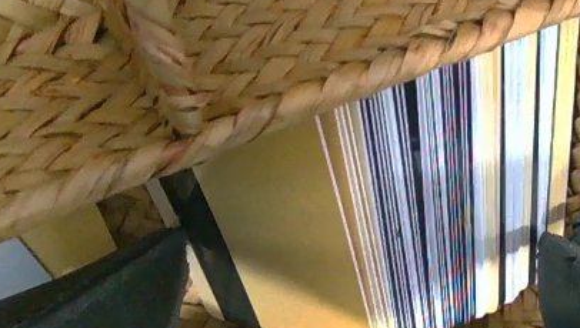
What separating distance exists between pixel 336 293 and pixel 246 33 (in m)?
0.062

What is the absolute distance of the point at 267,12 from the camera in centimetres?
11.2

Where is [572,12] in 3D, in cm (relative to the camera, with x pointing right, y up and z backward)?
(4.7, 2.5, -9.7)

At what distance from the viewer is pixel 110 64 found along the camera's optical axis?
0.353 ft

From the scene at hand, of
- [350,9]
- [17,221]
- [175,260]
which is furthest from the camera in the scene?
[175,260]

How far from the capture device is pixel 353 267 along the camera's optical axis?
0.130m

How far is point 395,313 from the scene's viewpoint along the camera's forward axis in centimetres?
13.9

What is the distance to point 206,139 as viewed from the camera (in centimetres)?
8.4

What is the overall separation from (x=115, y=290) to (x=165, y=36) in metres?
0.052

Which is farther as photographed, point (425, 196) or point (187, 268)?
point (187, 268)

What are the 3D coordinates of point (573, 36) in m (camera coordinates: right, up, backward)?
(0.056, 0.025, -0.115)

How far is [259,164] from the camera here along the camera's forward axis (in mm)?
125

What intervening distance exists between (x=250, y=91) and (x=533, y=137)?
2.71 inches

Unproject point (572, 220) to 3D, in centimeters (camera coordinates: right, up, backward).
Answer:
(7.0, -1.4, -14.4)

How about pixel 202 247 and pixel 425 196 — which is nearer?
pixel 425 196

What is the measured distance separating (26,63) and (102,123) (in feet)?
0.105

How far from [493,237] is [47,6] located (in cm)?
10.5

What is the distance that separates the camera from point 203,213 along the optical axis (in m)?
0.144

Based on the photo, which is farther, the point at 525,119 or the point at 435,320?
the point at 435,320

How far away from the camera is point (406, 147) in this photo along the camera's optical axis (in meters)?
0.117

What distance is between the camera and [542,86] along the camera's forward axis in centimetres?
12.0

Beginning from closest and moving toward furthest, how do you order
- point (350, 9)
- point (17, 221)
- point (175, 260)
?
point (17, 221) < point (350, 9) < point (175, 260)

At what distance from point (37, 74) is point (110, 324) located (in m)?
0.044
